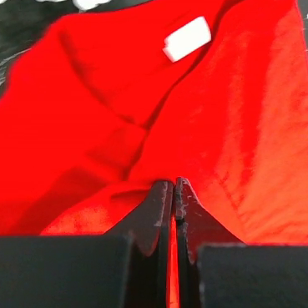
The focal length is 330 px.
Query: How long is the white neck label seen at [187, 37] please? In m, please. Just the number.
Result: 0.032
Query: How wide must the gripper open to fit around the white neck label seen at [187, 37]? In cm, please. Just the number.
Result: 1.5
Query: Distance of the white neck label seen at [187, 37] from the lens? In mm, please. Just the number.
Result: 195
